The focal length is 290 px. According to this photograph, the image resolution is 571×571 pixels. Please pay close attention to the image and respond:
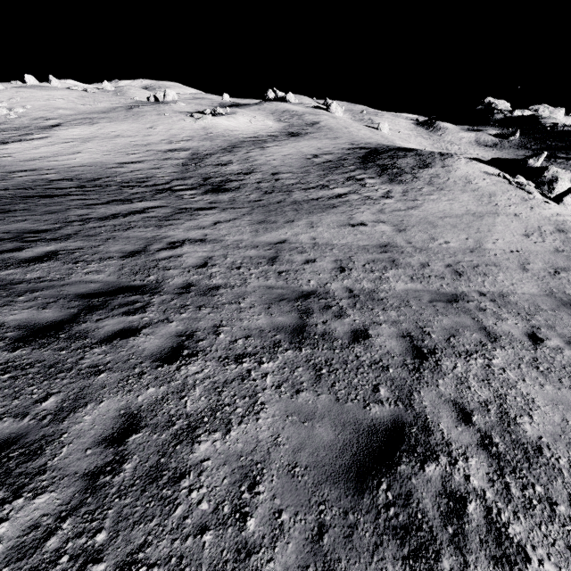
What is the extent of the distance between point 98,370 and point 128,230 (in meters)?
7.76

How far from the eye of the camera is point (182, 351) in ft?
14.4

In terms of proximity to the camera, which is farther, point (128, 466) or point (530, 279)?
point (530, 279)

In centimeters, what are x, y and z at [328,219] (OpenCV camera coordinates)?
(202, -306, 1330)

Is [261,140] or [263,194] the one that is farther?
[261,140]

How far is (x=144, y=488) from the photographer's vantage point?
250 cm

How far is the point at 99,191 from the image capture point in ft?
51.1

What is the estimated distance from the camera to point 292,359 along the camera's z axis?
14.9ft

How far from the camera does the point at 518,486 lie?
297cm

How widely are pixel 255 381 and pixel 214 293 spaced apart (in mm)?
3089

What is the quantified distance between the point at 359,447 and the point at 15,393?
397 cm

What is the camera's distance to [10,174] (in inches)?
718

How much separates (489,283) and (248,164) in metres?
21.1

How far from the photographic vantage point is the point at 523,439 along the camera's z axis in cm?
357

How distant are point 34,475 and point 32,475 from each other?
20 millimetres

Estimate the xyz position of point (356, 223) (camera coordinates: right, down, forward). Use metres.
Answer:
(3.30, -2.88, 13.28)

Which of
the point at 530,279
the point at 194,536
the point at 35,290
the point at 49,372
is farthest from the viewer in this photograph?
the point at 530,279

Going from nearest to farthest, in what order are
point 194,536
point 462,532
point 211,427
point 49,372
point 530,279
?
point 194,536 → point 462,532 → point 211,427 → point 49,372 → point 530,279

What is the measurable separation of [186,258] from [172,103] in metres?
46.2

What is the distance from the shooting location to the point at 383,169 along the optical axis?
76.3 feet

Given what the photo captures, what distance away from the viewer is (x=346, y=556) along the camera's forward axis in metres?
2.23

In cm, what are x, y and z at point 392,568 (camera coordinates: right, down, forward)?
(82, 217, 218)

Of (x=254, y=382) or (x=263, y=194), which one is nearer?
(x=254, y=382)
